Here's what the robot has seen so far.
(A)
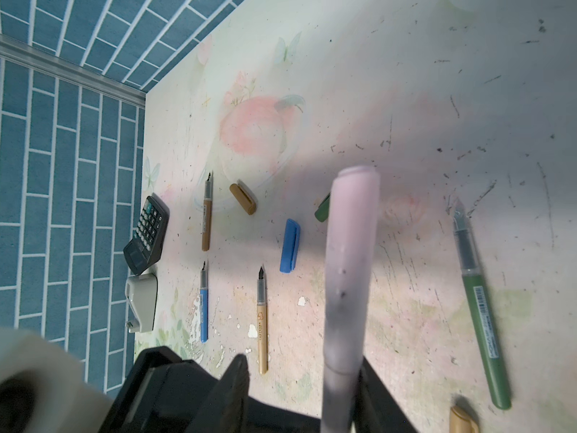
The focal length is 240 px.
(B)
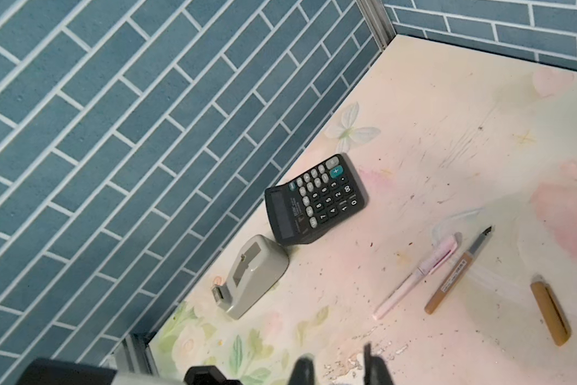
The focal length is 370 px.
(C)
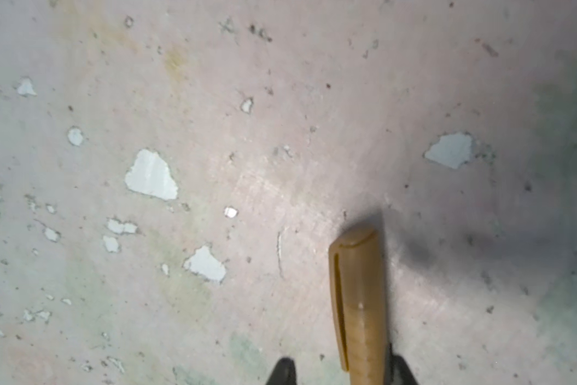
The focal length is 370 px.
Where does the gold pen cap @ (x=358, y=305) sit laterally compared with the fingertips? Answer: right: 8 mm
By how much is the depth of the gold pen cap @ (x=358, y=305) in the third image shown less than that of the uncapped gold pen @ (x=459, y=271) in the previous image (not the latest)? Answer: 328 mm
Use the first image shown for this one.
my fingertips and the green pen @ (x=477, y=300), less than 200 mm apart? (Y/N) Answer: Y
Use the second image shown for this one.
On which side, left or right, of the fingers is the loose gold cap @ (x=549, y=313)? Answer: right
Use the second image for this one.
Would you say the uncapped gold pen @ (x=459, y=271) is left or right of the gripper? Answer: right
